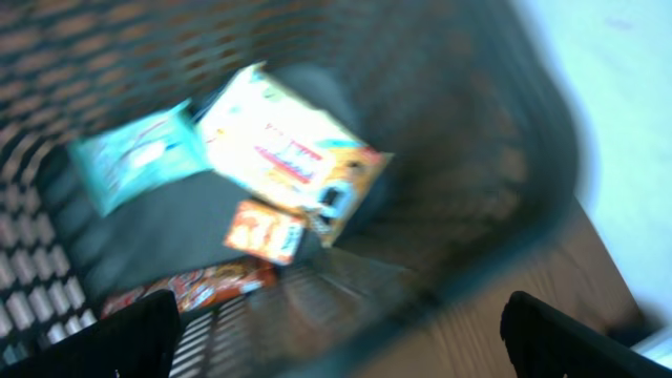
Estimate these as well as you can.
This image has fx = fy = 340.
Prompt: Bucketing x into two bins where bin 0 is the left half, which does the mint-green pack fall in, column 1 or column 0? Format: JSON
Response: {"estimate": "column 0"}

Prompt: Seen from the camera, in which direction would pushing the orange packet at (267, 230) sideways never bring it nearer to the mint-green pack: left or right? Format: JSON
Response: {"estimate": "right"}

